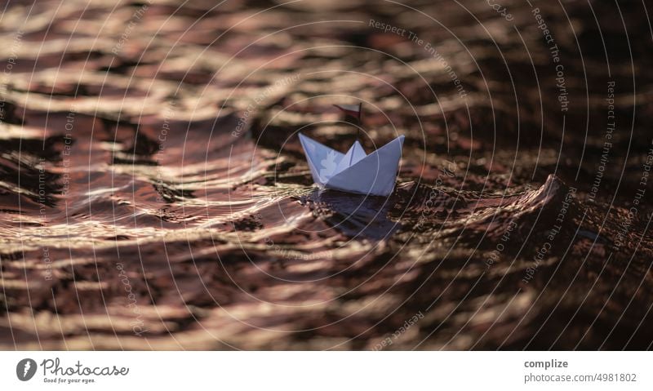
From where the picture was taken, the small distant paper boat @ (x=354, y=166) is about 1.58 m away.
